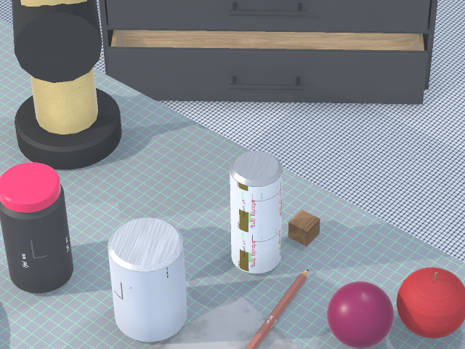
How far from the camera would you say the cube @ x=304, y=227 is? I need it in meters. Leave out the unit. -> 1.48
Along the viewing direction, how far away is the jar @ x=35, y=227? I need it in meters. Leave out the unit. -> 1.38
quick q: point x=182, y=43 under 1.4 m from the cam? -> no
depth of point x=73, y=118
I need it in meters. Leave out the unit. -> 1.57
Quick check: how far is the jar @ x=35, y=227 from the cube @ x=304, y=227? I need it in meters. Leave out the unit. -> 0.29
